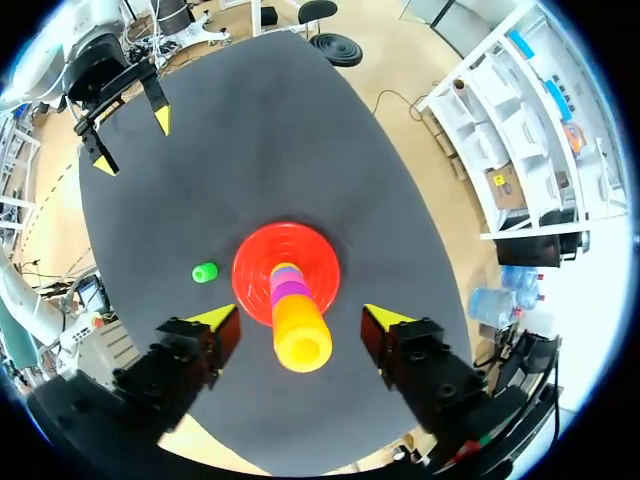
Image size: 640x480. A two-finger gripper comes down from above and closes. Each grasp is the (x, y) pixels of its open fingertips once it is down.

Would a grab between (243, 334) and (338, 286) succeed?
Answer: Yes

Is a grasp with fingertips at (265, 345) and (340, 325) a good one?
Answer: Yes

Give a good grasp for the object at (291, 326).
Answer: [[249, 318], [345, 307]]

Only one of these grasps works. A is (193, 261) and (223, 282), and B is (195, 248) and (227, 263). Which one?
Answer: A

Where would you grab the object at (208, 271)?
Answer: [[202, 257], [212, 285]]

